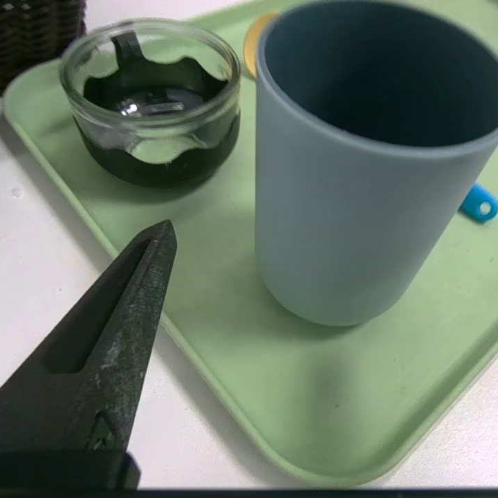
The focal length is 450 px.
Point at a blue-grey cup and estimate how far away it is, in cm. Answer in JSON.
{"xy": [386, 94], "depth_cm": 16.1}
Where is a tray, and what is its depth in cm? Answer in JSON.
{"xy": [335, 393], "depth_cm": 17.3}
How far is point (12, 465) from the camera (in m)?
0.06
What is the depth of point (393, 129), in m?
0.17
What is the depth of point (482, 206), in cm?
23.2
